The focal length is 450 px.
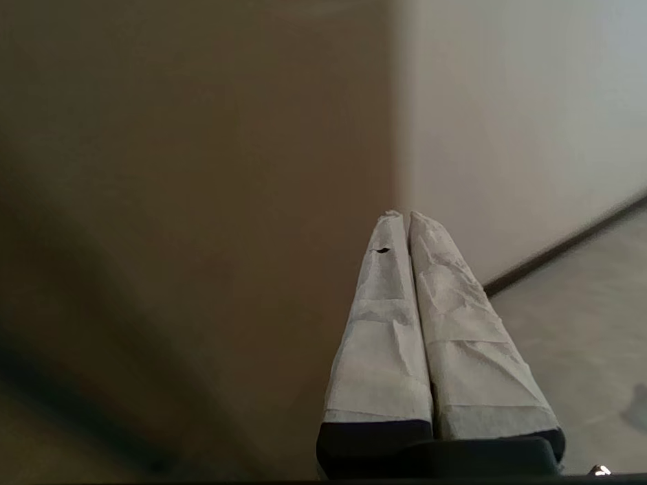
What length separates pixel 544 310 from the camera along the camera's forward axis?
2.924 feet

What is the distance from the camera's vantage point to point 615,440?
71.2 centimetres

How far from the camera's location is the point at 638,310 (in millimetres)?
862

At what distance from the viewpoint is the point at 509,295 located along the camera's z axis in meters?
0.93

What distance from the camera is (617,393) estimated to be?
76.1 centimetres

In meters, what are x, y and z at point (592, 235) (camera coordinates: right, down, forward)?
(0.633, -0.016, 1.007)

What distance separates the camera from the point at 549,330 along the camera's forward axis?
0.86 metres

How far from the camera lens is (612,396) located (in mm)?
758

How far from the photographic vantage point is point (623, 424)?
28.58 inches

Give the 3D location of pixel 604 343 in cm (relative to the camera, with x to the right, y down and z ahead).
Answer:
(54.8, 19.7, 82.8)

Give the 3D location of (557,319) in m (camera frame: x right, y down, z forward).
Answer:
(0.477, 0.158, 0.873)

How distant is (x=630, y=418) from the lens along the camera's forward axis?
2.393ft

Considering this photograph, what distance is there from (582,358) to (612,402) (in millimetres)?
92
